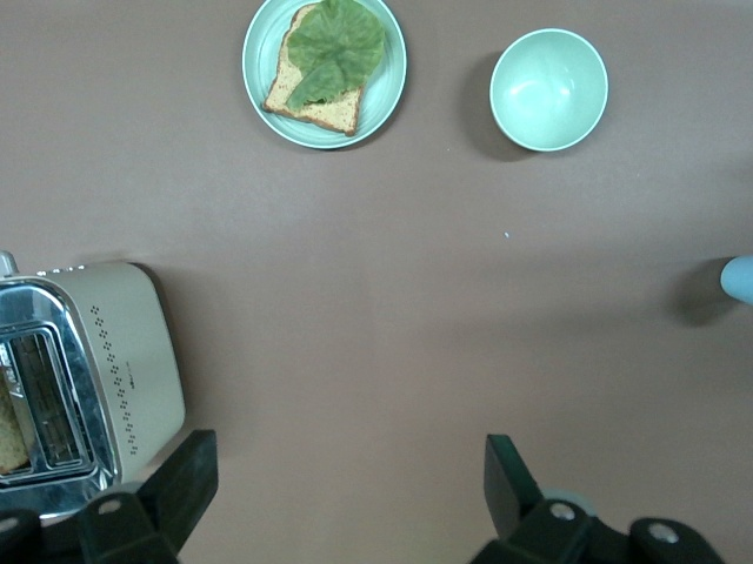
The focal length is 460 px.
Q: So the gripper opens to 8 inches. Is the pale green bowl seen at (550, 85) too wide for it?
A: nope
Q: The toaster seen at (92, 394) remains still. In the picture, must the bread slice seen at (338, 114) travel down or up to get to it?
A: down
Q: Versus the toaster seen at (92, 394), is the green plate seen at (385, 85) further right or further left in the image?
A: right
Q: Reply with right or left: which side of the pale green bowl seen at (550, 85) is the green plate seen at (385, 85) on in the image?
A: left
